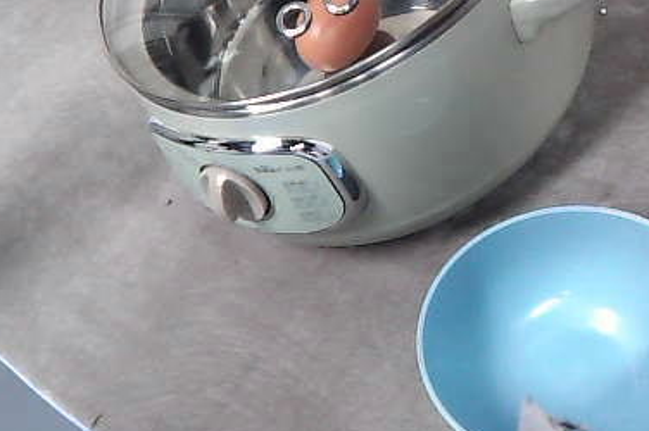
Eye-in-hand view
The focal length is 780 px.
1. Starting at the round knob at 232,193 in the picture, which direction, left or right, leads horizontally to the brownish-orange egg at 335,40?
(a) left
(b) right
(b) right
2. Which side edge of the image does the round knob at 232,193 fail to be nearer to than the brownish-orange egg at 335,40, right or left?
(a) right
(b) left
(a) right
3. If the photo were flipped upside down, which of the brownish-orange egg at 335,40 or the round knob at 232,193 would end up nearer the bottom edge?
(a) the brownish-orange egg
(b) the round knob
(a) the brownish-orange egg
